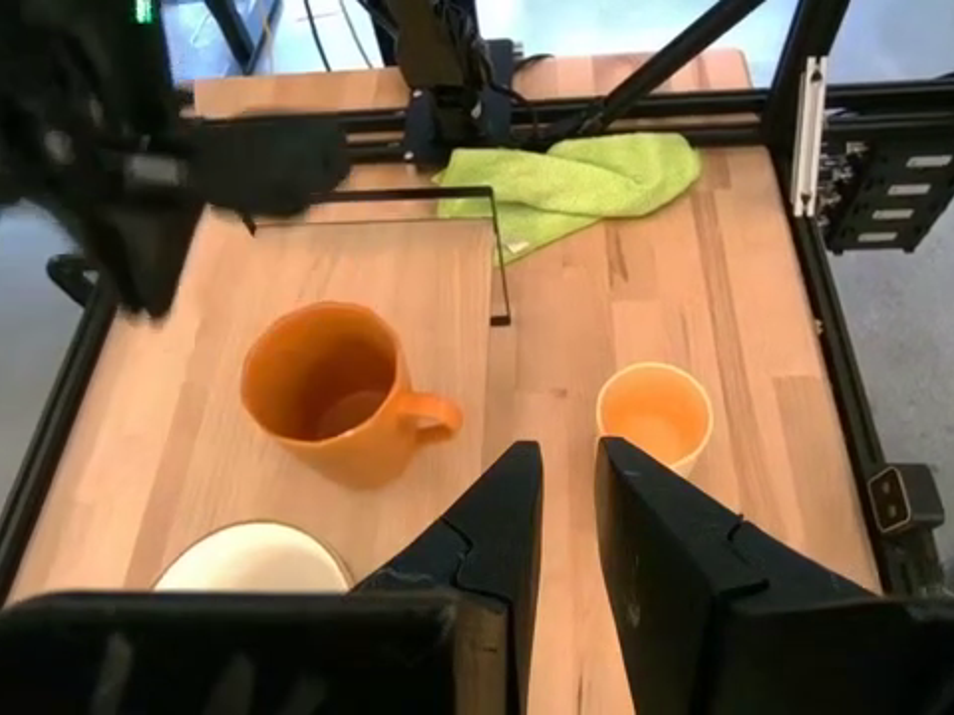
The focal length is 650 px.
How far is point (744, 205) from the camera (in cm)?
69.7
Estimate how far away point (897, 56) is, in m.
2.082
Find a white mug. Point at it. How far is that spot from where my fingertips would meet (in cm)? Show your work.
Where the fingertips would meet: at (562, 477), depth ≈ 11.0 cm
White mug: at (249, 561), depth ≈ 28.4 cm
Forward = object depth - fingertip depth = 28.4 - 11.0 = 17.4 cm
Right of the fingertips ≈ -12.2 cm
Down from the fingertips ≈ 6.8 cm
Distance = √(forward² + right² + down²) = √(17.4² + (-12.2)² + 6.8²) = 22.3 cm
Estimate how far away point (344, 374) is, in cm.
38.2
